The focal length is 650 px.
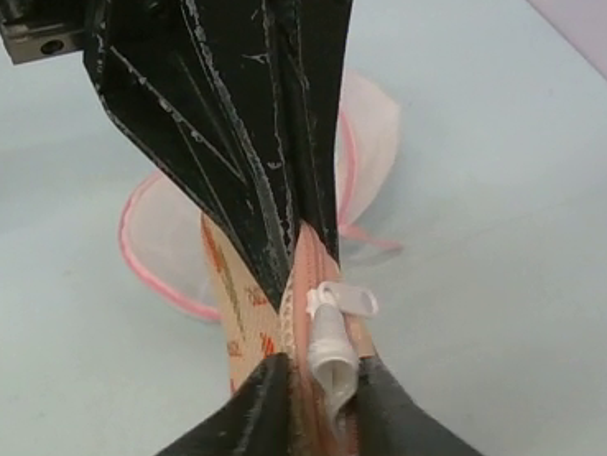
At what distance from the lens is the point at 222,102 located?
0.144 meters

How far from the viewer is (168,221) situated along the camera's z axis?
0.522 m

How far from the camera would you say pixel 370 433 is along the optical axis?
0.103 m

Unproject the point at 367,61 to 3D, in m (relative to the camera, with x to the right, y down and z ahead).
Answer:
(0.070, -0.178, 0.716)

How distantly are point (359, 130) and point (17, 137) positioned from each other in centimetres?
31.1

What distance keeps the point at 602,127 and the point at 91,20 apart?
0.630m

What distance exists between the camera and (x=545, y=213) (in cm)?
58.6

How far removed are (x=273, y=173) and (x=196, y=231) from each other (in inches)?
15.12

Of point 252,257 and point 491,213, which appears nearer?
point 252,257

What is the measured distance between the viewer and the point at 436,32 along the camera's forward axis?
2.512 feet

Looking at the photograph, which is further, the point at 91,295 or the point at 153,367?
the point at 91,295

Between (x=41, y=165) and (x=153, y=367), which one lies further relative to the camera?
(x=41, y=165)

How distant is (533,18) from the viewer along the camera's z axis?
802 millimetres

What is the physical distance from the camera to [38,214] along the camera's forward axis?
543 millimetres

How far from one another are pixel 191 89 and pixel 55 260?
1.277 feet

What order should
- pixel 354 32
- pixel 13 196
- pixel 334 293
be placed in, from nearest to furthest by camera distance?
1. pixel 334 293
2. pixel 13 196
3. pixel 354 32

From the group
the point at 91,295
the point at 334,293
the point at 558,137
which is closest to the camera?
the point at 334,293

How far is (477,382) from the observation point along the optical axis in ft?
1.525

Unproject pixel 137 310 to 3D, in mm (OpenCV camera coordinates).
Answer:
(-125, 63, 486)

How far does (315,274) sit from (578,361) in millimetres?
402

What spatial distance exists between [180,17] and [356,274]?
1.248ft

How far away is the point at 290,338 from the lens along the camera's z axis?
0.145m

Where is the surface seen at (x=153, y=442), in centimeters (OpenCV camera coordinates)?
(-10.0, 14.2, 41.8)
